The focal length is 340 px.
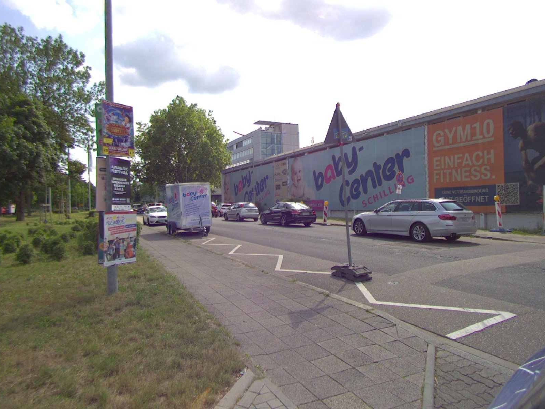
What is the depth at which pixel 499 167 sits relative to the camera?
20564 mm

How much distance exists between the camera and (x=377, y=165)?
94.3 feet

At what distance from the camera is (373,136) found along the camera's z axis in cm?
2938

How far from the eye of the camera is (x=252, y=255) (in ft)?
32.3

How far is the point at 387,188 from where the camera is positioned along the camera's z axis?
91.6 ft

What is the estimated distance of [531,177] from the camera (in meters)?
19.2

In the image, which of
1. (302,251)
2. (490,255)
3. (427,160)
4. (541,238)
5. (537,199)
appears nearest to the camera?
(490,255)

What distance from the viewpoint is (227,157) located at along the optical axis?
68.5 metres

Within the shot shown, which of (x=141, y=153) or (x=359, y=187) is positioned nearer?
(x=359, y=187)

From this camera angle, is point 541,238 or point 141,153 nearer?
point 541,238

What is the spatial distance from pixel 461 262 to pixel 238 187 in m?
48.4

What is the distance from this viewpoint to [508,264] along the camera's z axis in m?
7.26

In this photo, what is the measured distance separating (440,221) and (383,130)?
1813 centimetres

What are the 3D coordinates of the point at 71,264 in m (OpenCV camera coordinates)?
(-4.66, 1.34, 7.64)

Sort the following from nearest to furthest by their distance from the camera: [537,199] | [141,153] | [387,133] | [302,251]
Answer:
1. [302,251]
2. [537,199]
3. [387,133]
4. [141,153]

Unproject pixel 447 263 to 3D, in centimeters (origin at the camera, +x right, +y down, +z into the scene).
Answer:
(381, 124, 759)

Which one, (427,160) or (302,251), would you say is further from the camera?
(427,160)

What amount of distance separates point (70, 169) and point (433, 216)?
157ft

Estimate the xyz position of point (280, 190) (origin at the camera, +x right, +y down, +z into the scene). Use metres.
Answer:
(1.01, -1.71, 42.87)

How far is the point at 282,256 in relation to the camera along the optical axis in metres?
9.46

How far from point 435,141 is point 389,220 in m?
14.0

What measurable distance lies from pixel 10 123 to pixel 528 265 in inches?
1159

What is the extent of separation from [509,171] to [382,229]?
11994mm
